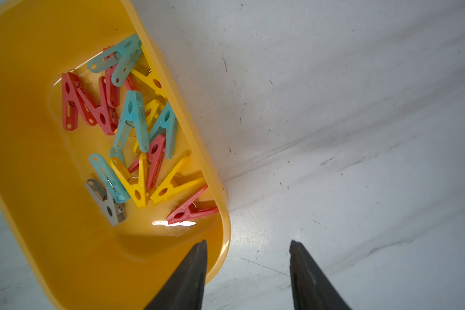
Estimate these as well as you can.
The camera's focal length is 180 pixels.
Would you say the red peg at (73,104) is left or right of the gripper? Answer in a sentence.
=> That's left.
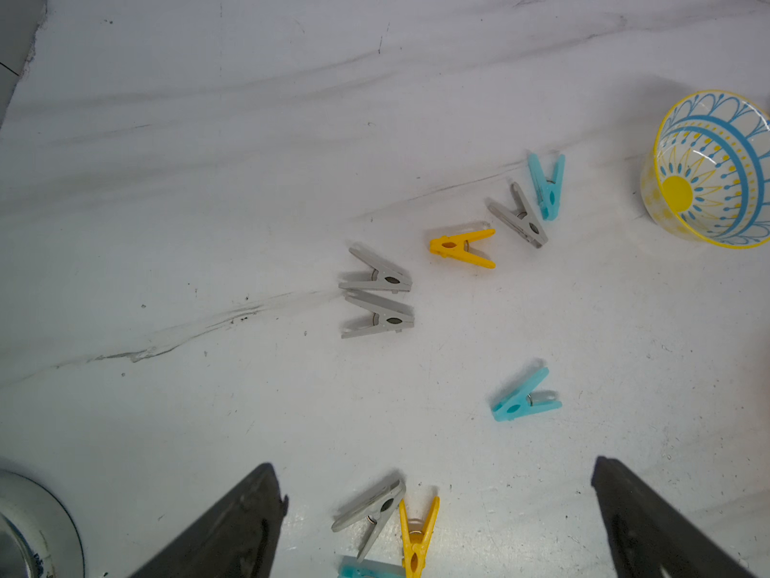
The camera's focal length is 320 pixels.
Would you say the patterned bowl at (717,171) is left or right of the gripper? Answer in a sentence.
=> That's right.
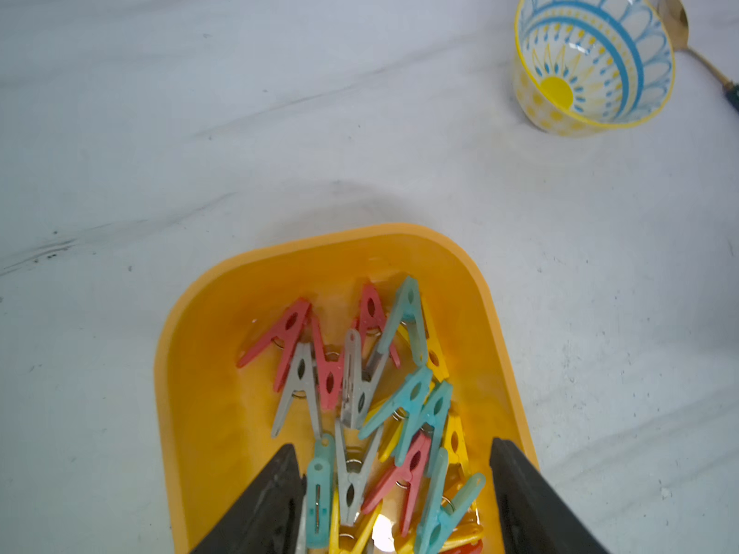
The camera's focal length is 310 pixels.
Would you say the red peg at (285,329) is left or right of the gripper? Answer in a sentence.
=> That's left.
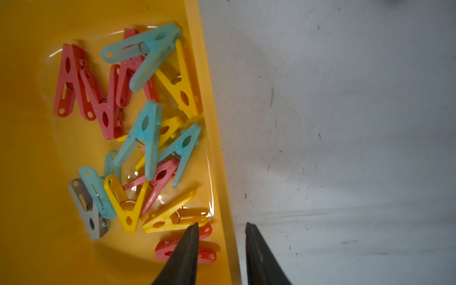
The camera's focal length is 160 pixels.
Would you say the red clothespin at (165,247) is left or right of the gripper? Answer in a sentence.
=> That's left.
